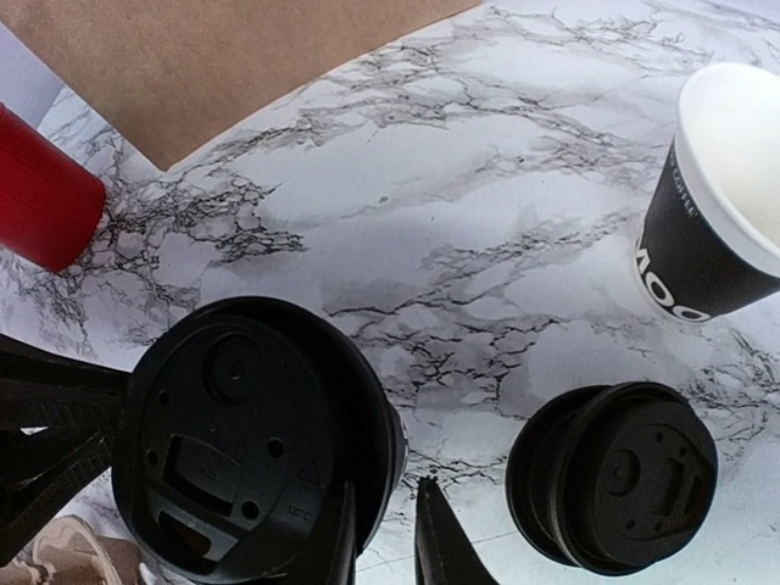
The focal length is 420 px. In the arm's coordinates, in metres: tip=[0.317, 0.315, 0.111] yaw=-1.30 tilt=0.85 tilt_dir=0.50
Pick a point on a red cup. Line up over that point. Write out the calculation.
Red cup: at (53, 200)
Spot straight below the gripper: (388, 499)
Error right in the picture ≈ -0.297 m
Error up in the picture ≈ 0.185 m
Picture right, in the arm's axes = (cos(yaw), sin(yaw)) = (cos(-1.30), sin(-1.30)) = (0.267, -0.964)
Picture up, in the arm's axes = (-sin(yaw), cos(yaw)) = (0.964, 0.267)
Move = error right × picture right + error up × picture up = -0.297 × (0.267, -0.964) + 0.185 × (0.964, 0.267) = (0.099, 0.336) m
Target = tip + move = (0.317, 0.315) + (0.099, 0.336) = (0.416, 0.651) m
Distance to move = √(0.099² + 0.336²) = 0.350 m
Lined up before moving (within 0.02 m)? 0.350 ≥ 0.02, so no
